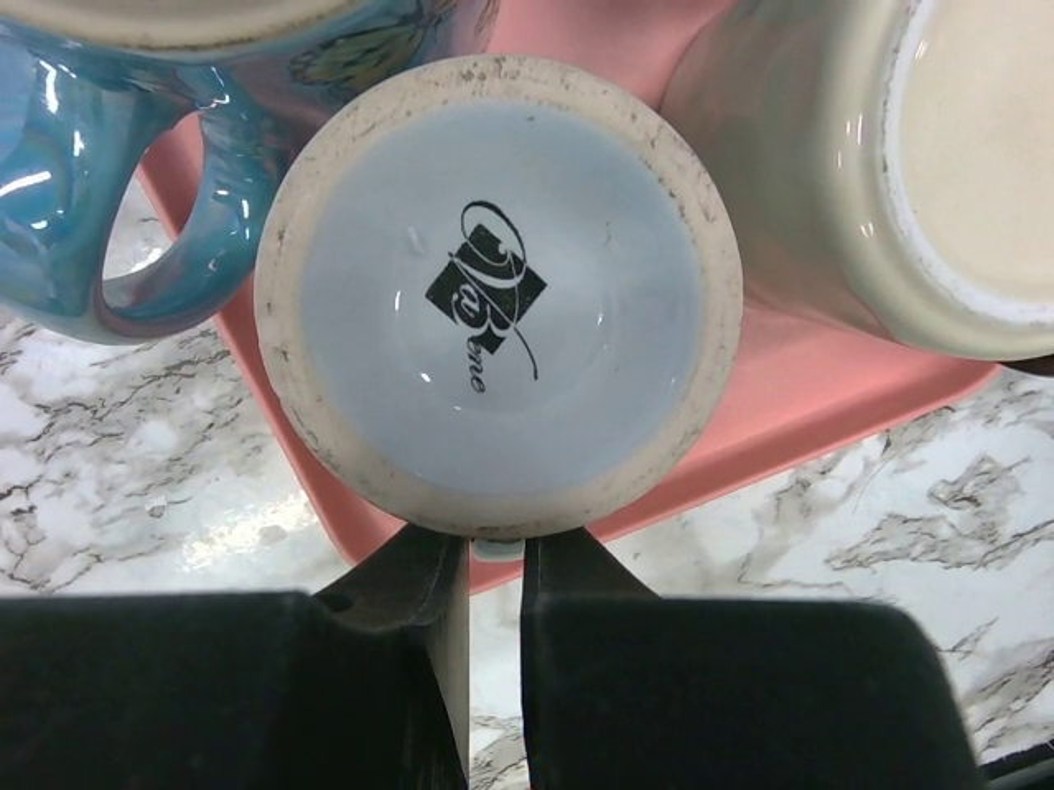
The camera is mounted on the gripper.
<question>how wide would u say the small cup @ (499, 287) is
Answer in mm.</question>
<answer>65</answer>
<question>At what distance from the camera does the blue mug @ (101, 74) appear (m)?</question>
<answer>0.073</answer>
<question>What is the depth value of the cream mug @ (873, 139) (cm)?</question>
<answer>9.8</answer>
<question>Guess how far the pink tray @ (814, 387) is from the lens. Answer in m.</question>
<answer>0.200</answer>
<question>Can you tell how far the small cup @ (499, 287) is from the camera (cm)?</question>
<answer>9.1</answer>
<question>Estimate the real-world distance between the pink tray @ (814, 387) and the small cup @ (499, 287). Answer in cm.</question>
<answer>14.4</answer>
